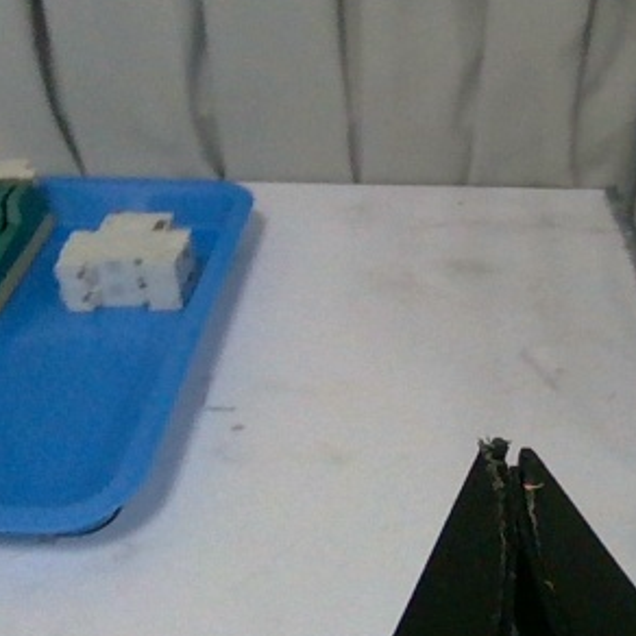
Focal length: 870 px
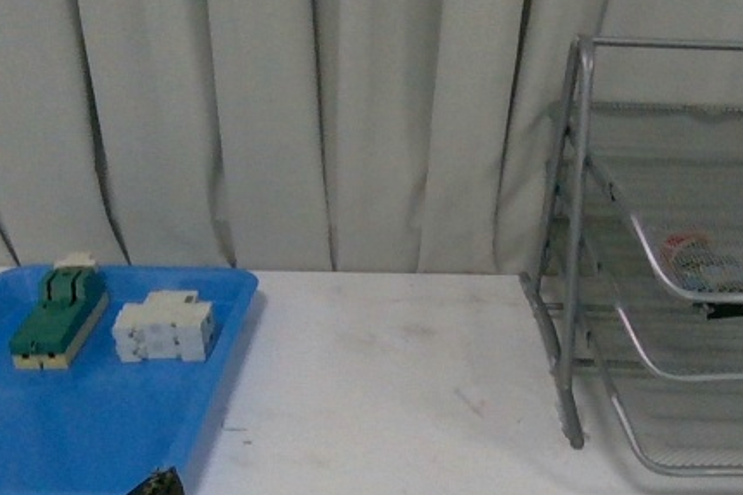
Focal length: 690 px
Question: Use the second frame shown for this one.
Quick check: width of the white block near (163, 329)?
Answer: Approximately 8.3 centimeters.

